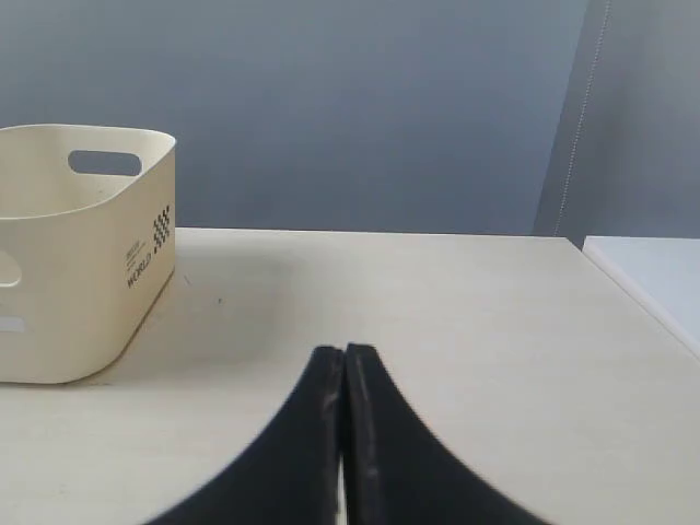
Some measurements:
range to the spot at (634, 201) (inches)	46
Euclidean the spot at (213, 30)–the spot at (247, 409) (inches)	27
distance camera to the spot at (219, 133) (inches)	37
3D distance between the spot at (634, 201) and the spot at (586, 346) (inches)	31
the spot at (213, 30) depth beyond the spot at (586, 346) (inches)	15
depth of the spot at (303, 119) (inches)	37
